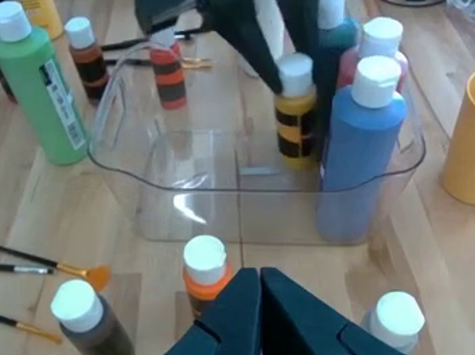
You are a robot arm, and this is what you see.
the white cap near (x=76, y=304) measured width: 3.2 cm
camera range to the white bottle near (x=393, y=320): 24.4 cm
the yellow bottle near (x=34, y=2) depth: 58.5 cm
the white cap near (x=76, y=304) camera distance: 26.2 cm
